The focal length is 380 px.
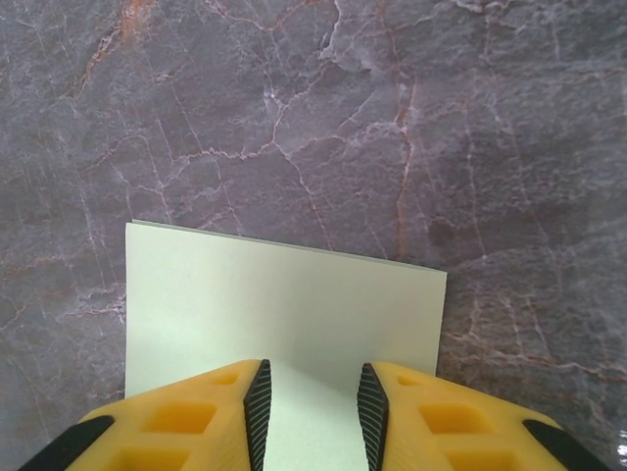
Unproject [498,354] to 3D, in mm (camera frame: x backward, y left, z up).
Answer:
(-80, -38, -26)

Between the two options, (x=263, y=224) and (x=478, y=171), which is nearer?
(x=478, y=171)

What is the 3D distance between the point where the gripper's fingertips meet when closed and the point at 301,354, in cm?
0.8

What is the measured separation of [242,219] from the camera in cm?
10.2

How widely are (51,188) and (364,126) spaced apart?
115 mm

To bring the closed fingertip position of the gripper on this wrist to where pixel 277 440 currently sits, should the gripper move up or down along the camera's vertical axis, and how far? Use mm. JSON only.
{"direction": "down", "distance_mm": 23}

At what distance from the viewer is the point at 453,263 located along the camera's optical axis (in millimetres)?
82

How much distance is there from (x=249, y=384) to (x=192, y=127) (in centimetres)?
6.9

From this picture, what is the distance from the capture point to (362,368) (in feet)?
0.300

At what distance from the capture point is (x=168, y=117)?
0.354ft

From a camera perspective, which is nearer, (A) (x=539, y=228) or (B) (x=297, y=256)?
(A) (x=539, y=228)

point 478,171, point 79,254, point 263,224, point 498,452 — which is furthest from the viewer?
point 79,254

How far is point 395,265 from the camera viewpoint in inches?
3.40

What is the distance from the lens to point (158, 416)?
0.067 meters

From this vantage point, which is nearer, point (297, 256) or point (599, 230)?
point (599, 230)

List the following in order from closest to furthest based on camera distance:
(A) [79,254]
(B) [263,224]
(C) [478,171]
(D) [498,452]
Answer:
1. (D) [498,452]
2. (C) [478,171]
3. (B) [263,224]
4. (A) [79,254]

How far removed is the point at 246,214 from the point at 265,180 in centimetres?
1.1

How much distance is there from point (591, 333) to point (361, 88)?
0.223 ft

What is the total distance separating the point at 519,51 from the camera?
2.83 inches

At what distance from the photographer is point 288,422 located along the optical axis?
0.104 meters

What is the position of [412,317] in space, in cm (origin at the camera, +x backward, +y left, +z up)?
(-8.6, -2.2, -1.9)

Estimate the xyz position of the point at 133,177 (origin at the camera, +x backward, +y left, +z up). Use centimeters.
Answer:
(-11.6, 5.6, 1.7)

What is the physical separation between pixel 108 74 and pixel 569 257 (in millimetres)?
131

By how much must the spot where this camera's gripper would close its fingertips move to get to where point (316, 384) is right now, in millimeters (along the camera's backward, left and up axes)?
(-5, 1, -4)

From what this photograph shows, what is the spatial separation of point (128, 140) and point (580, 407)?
0.132 m

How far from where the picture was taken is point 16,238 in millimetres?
146

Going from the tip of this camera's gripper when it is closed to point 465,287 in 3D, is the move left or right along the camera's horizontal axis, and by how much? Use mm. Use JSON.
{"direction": "right", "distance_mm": 31}
